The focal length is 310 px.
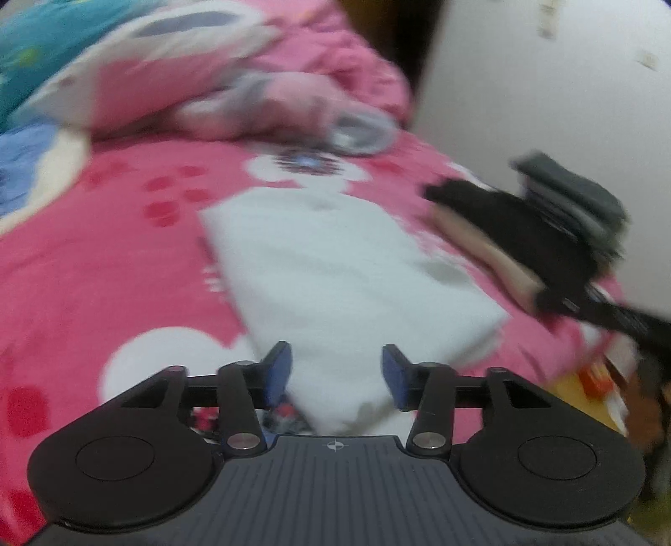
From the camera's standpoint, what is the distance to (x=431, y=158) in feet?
2.752

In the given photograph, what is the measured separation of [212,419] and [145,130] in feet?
2.077

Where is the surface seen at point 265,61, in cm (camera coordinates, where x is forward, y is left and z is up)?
(58.0, 16.2, 48.2)

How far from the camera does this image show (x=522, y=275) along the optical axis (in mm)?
326

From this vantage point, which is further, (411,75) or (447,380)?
(411,75)

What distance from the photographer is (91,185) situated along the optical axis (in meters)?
0.355

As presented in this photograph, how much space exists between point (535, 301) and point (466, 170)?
658 mm

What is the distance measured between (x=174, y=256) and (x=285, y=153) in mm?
360

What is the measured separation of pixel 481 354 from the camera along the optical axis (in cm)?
24.4

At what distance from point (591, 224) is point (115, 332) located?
671 mm

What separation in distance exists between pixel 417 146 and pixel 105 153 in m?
0.846

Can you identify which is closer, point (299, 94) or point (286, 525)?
point (286, 525)

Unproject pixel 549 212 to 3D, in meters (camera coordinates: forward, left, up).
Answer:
(0.493, -0.411, 0.119)

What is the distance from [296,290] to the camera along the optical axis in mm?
236

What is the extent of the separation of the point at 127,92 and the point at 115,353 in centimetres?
50.0

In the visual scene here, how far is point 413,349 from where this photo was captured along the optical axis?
8.22 inches

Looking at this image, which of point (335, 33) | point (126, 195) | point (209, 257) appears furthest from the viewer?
point (335, 33)

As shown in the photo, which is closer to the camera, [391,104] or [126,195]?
[126,195]

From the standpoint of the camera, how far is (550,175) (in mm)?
476

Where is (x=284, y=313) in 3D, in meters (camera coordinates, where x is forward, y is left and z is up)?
(0.222, 0.037, -0.028)

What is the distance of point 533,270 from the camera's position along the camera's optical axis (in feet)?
1.038

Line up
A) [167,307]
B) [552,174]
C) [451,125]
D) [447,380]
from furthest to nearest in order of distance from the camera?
[451,125] → [552,174] → [167,307] → [447,380]

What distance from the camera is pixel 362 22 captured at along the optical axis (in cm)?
183.0
